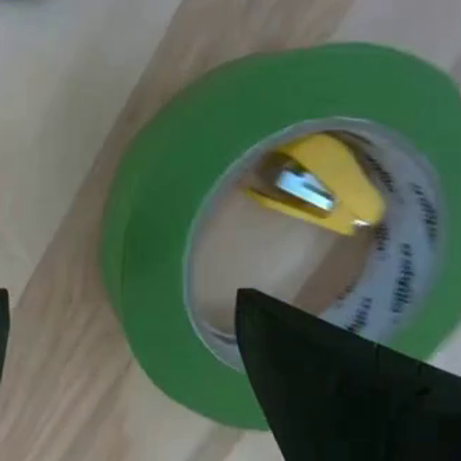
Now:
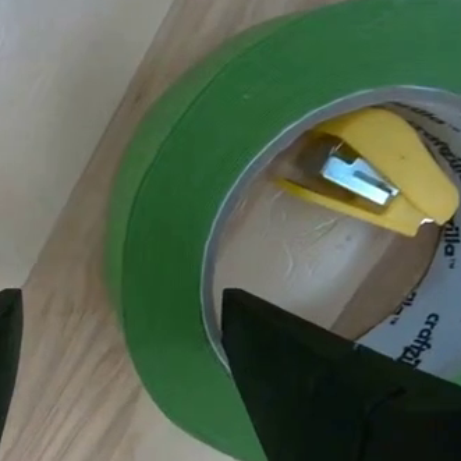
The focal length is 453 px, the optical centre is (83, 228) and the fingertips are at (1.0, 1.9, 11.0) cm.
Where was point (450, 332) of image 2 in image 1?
[381, 312]
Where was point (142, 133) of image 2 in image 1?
[136, 147]
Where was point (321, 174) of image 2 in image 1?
[277, 185]
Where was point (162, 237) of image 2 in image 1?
[153, 237]
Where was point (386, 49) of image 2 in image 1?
[328, 90]
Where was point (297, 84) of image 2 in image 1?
[259, 115]
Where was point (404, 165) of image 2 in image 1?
[343, 178]
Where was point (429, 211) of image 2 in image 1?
[363, 215]
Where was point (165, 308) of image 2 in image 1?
[155, 296]
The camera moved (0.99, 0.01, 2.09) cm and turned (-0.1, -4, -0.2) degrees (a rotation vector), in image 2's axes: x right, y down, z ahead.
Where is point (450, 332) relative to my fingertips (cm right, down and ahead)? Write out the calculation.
Same point in image 1: (381, 312)
Lens distortion: small
Corrected for the turn = (381, 312) rotated by (0.1, 4, 0.2) degrees = (428, 317)
Disparity in x = 428 - 450 = -22 px
Pixels from centre = 428 - 83 = 345 px
Depth = (focal length * move right - pixels from centre * move ahead) / disparity = (453 * 0.99 - 345 * 2.09) / (-22) = (448.47 - 721.05) / (-22) = -272.58 / (-22) = 12.4 cm
Right of the camera ≈ 10.2 cm
Down from the camera ≈ 2.9 cm
From the fingertips = (right, down, depth) - fingertips = (10.2, 2.9, 12.4) - (1.0, 1.9, 11.0) = (9.2, 1.0, 1.4) cm
Would the fingertips close on that exact spot? no
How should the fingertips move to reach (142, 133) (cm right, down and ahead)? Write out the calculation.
Same point in image 1: (136, 147)
Lens distortion: small
Corrected for the turn = (136, 147) rotated by (0.1, 4, 0.2) degrees = (169, 146)
Disparity in x = 169 - 142 = 27 px
Pixels from centre = 169 - 83 = 86 px
Depth = (focal length * move right - pixels from centre * move ahead) / disparity = (453 * 0.99 - 86 * 2.09) / 27 = (448.47 - 179.74) / 27 = 268.73 / 27 = 10.0 cm
Right of the camera = (x - centre x) * depth / focal length = (142 - 83) * 10.0 / 453 = 1.3 cm
Down from the camera = (y - centre y) * depth / focal length = (133 - 228) * 10.0 / 453 = -2.1 cm
From the fingertips = (right, down, depth) - fingertips = (1.3, -2.1, 10.0) - (1.0, 1.9, 11.0) = (0.3, -4.0, -1.0) cm
Would the fingertips close on that exact spot? no
